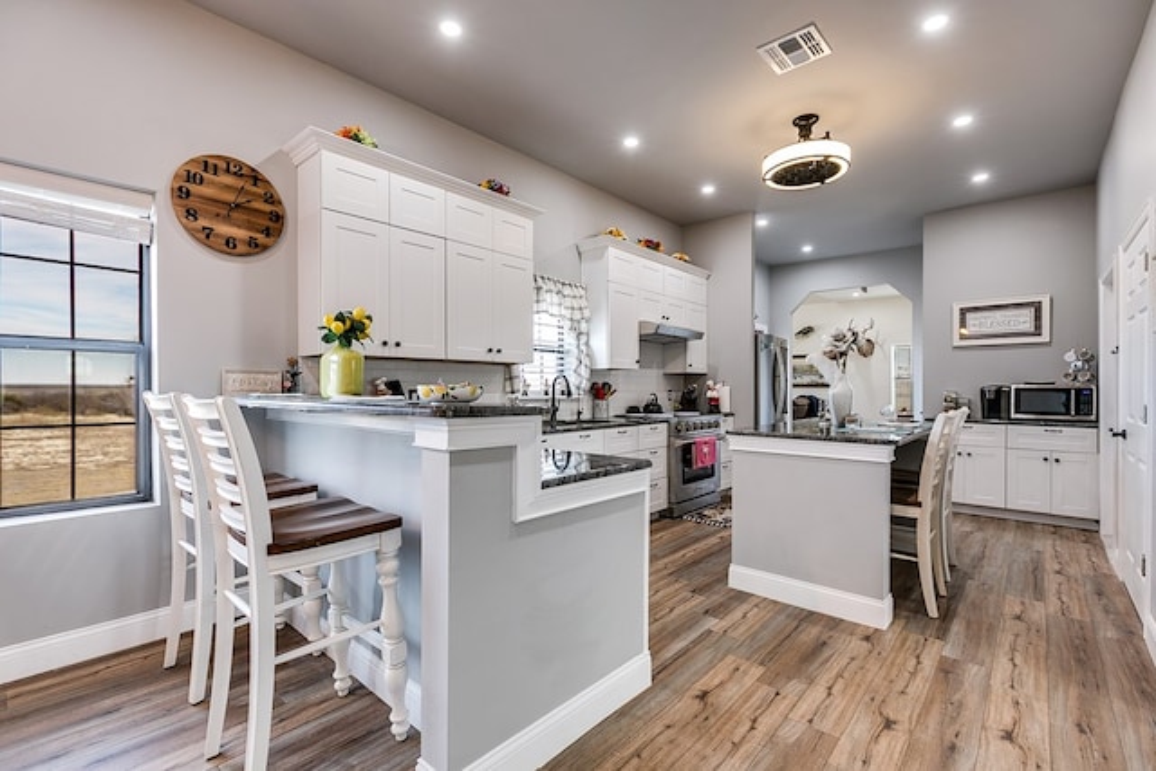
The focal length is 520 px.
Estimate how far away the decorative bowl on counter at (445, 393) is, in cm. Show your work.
Endpoints: (416, 392), (483, 392)
Physical span ≈ 25.1 cm
Span in the image = 483 - 416 = 67 px
Depth = focal length · physical span / span in the image = 520 · 25.1 / 67 = 194.8 cm
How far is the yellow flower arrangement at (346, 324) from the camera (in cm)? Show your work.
Endpoints: (318, 327), (372, 327)
Physical span ≈ 23.5 cm
Span in the image = 372 - 318 = 54 px
Depth = focal length · physical span / span in the image = 520 · 23.5 / 54 = 226.3 cm
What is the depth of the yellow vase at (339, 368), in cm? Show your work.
Endpoints: (338, 345), (338, 396)
Physical span ≈ 22.2 cm
Span in the image = 396 - 345 = 51 px
Depth = focal length · physical span / span in the image = 520 · 22.2 / 51 = 226.4 cm
